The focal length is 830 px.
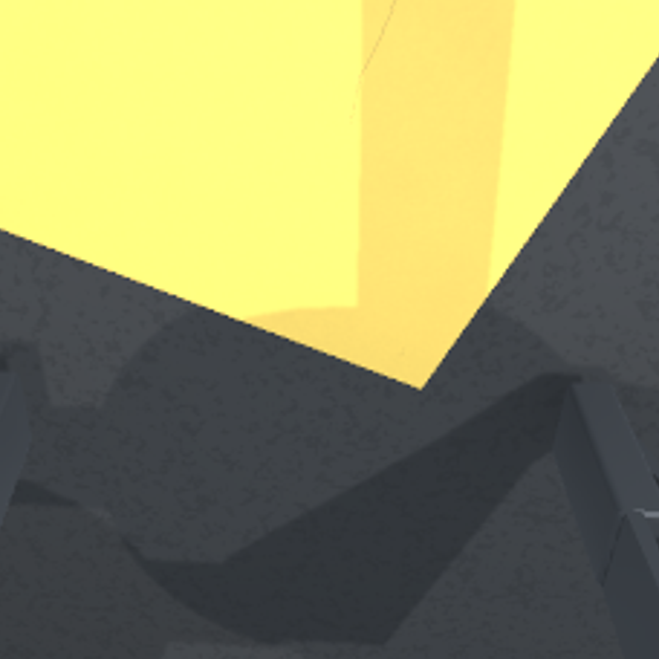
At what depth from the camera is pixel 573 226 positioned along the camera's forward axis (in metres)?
0.12

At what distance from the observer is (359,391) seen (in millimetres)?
145

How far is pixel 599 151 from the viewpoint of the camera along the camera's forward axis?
0.12 metres

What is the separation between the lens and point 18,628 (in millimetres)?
192

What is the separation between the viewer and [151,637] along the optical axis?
0.19 m

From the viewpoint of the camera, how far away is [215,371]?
143mm
